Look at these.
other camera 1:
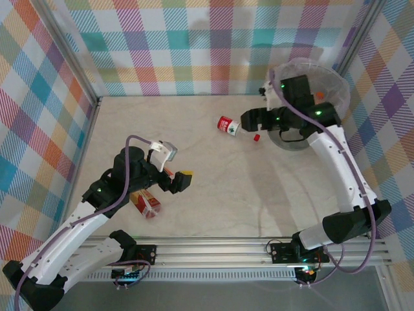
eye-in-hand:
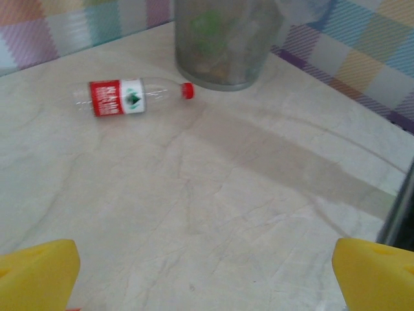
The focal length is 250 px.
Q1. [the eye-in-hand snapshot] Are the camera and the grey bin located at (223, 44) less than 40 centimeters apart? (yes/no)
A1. no

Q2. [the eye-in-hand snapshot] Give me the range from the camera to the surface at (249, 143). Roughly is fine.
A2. 49 centimeters

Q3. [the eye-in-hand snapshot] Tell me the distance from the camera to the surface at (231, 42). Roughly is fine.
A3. 48 centimeters

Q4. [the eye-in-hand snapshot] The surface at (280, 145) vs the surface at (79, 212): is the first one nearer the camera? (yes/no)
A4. no

